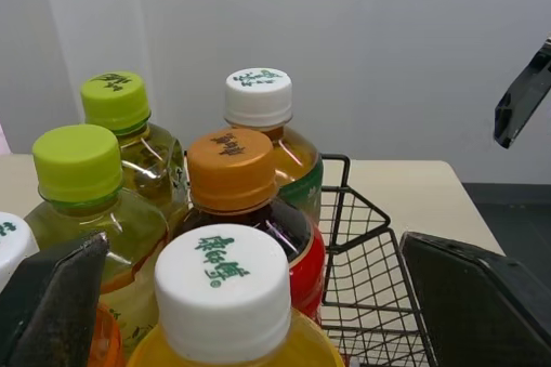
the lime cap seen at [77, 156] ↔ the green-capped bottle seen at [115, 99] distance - 2.4 inches
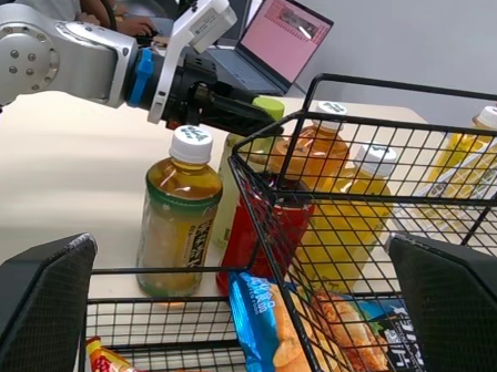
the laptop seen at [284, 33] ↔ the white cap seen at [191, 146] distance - 41.7 inches
